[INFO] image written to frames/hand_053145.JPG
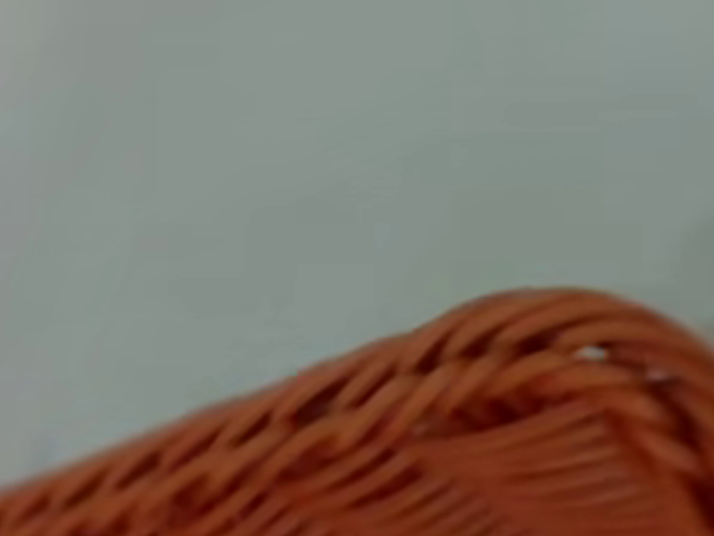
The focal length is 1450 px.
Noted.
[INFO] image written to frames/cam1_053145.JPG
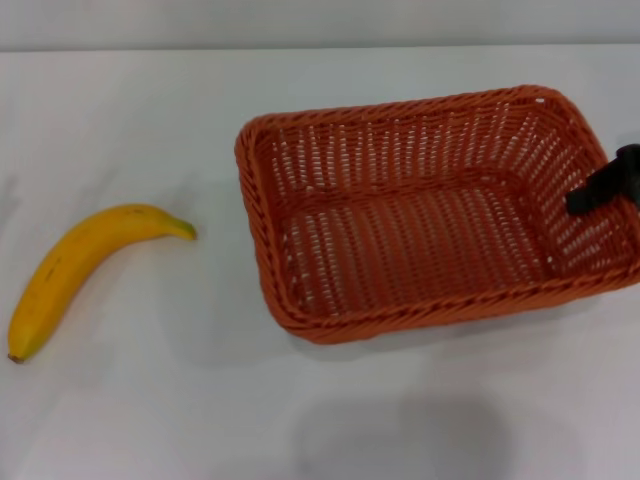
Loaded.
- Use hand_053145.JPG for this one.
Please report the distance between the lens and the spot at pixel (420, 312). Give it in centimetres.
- Looking through the camera, the spot at pixel (420, 312) is about 38.4 centimeters away.
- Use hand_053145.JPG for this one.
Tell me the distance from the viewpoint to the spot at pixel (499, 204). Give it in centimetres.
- As far as I can tell, the spot at pixel (499, 204) is 37.9 centimeters from the camera.
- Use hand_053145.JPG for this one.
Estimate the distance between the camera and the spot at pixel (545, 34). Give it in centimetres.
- From the lens, the spot at pixel (545, 34) is about 38.7 centimeters away.
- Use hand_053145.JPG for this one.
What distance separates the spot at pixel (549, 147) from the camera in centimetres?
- The depth of the spot at pixel (549, 147) is 37.3 centimeters.
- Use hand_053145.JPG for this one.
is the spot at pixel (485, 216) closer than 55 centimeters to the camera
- yep
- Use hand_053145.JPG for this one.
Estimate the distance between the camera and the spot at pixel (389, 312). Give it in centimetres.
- The spot at pixel (389, 312) appears at a camera distance of 39.2 centimeters.
